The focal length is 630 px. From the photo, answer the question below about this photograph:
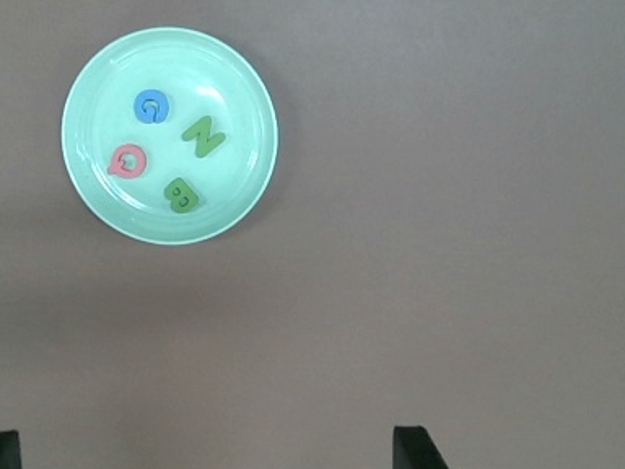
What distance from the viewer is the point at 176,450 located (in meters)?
0.656

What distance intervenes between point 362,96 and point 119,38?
0.228 m

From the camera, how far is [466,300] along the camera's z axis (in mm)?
645

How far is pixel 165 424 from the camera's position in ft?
2.128

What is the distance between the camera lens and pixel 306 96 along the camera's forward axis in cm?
58.9

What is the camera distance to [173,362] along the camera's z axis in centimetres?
63.5

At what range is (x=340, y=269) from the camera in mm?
628

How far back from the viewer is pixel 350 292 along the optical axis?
0.634m

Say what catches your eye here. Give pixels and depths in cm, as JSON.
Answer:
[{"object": "green plate", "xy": [95, 101], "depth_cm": 56.4}]

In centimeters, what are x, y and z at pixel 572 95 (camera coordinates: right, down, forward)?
(24.2, -13.1, 61.0)

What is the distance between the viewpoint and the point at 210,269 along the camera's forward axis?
617mm

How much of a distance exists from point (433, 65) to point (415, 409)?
344 mm

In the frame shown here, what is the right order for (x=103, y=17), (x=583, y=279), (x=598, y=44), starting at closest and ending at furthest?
1. (x=103, y=17)
2. (x=598, y=44)
3. (x=583, y=279)

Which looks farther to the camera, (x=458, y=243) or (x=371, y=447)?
(x=371, y=447)

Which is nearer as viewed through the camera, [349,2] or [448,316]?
[349,2]

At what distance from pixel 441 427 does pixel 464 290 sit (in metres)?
0.148

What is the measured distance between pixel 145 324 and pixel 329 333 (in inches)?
7.28

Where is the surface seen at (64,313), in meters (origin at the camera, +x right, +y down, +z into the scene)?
(-0.250, 0.080, 0.615)
